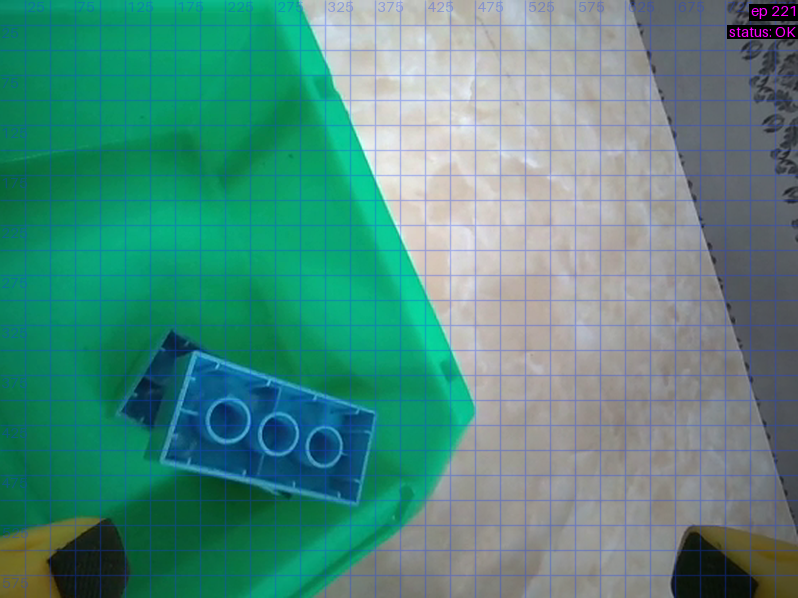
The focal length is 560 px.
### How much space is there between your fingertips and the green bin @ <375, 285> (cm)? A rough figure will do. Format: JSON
{"value_cm": 9}

